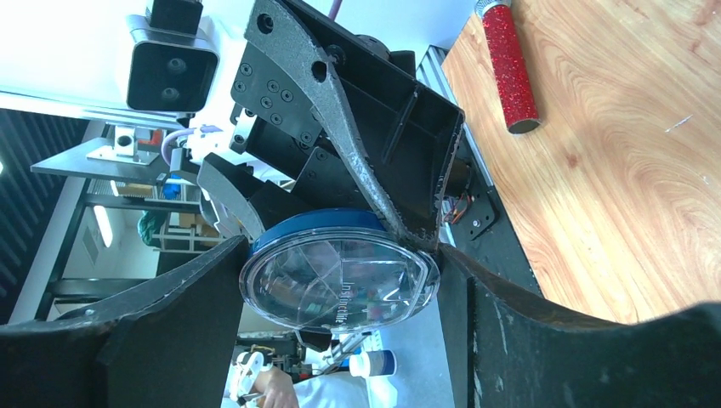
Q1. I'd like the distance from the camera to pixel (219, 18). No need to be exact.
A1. about 8 in

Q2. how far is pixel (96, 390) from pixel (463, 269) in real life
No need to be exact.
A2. about 4 in

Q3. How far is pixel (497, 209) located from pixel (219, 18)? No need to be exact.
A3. about 17 in

